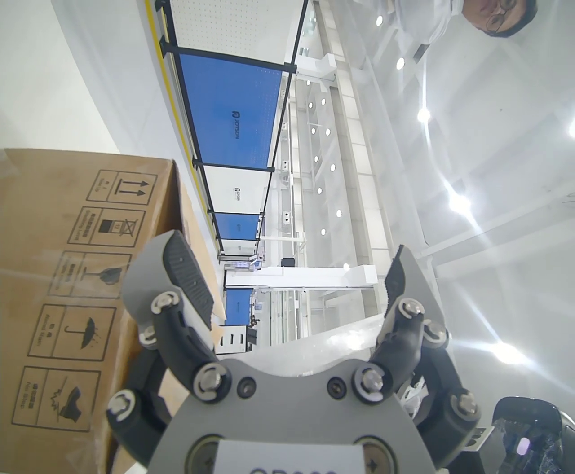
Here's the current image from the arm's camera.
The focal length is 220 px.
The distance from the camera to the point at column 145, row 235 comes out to 162 millimetres.
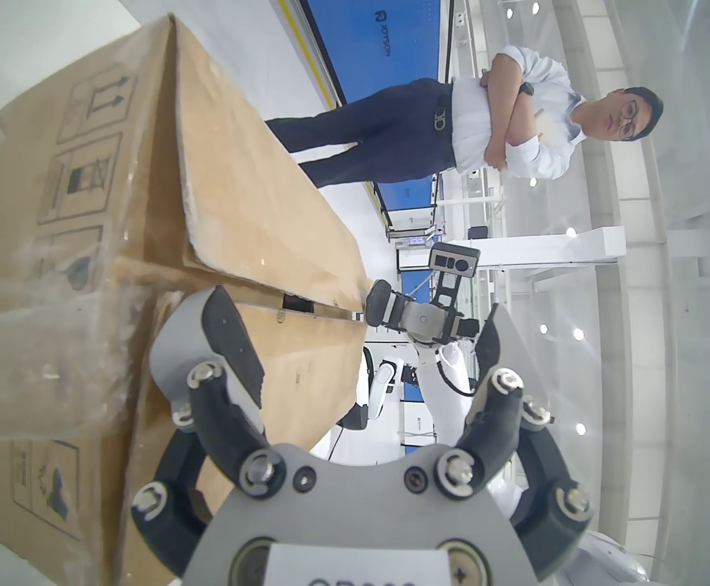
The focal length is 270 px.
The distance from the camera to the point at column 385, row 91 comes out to 981 millimetres.
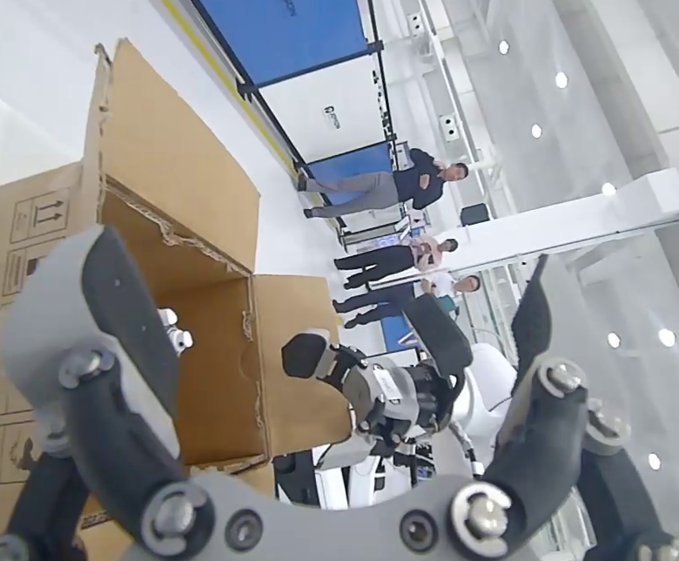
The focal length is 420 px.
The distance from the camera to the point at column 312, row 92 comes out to 3274 millimetres.
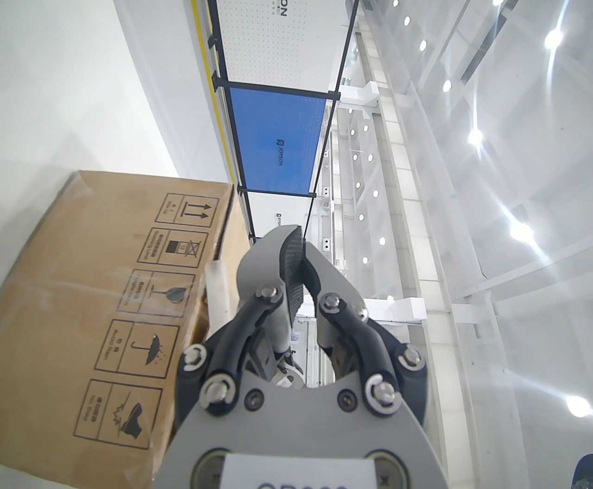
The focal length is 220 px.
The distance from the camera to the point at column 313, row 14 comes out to 1540 millimetres.
